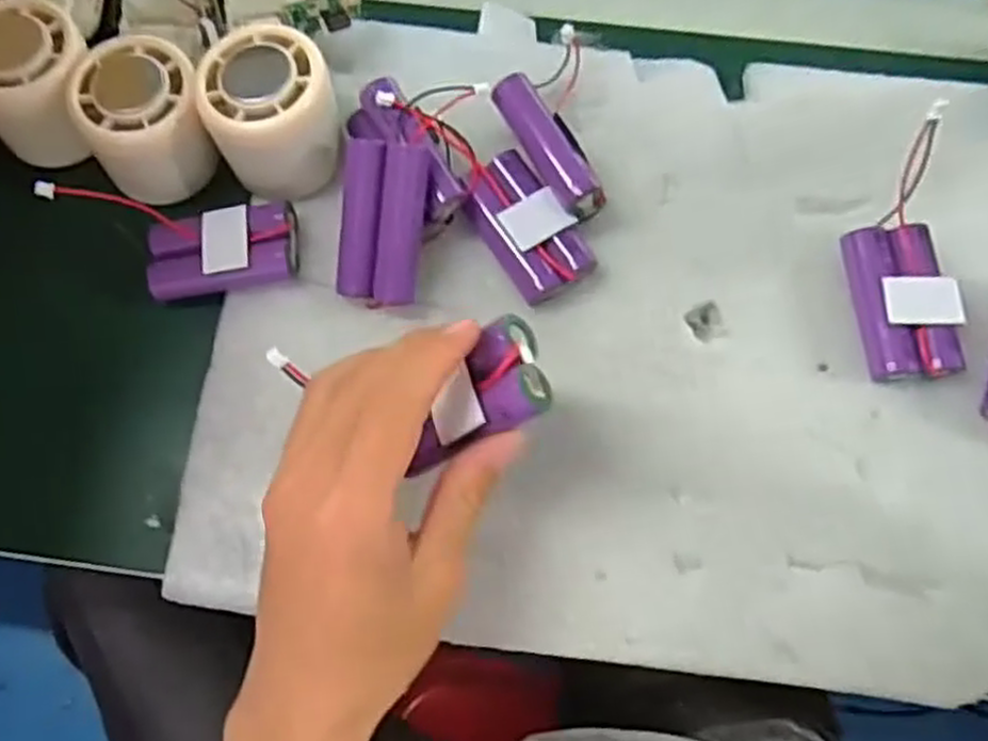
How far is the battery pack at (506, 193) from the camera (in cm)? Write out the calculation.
Edge pixels: (478, 166), (563, 290)
Physical span ≈ 6.7 cm
Apparent span = √((563 - 478)² + (290 - 166)²) = 150 px
Focal length ≈ 810 px
Depth = focal length · physical span / apparent span = 810 · 6.7 / 150 = 36.2 cm
